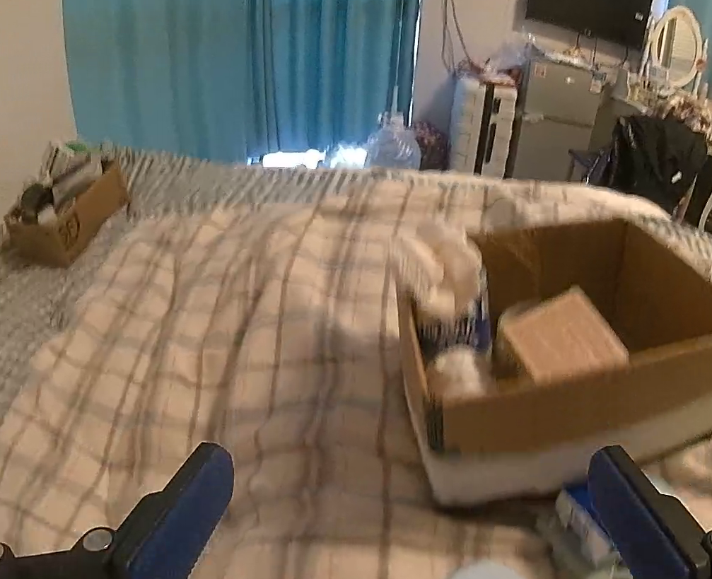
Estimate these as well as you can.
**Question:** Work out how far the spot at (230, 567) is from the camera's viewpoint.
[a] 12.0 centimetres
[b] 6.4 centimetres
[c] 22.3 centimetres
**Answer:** c

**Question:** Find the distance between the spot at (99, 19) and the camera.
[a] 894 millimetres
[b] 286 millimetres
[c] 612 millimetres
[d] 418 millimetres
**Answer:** a

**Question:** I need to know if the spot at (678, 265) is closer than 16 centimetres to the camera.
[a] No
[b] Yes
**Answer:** a

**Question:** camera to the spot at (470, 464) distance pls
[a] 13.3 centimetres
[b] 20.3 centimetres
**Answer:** b

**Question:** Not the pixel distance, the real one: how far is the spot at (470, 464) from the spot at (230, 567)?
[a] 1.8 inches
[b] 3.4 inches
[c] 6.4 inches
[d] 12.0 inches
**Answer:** c

